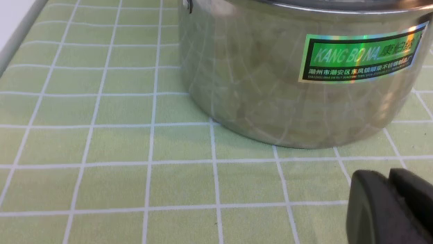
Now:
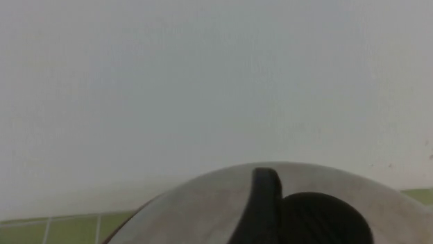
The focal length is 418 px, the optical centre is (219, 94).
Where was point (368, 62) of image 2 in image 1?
out of view
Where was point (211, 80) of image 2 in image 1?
out of view
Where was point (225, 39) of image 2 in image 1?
out of view
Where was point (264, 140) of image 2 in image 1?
out of view
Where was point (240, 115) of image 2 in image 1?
out of view
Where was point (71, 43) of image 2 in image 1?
out of view
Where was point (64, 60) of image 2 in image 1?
out of view
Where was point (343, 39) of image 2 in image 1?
out of view
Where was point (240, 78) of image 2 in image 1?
out of view
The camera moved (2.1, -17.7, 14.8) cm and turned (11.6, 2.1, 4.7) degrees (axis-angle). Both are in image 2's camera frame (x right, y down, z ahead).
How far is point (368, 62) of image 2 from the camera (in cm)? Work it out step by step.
Same point in image 1: out of view, so can't triangulate
Depth by eye ≈ 40.7 cm
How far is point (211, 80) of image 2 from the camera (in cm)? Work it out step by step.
Same point in image 1: out of view, so can't triangulate
Depth by eye ≈ 40.4 cm
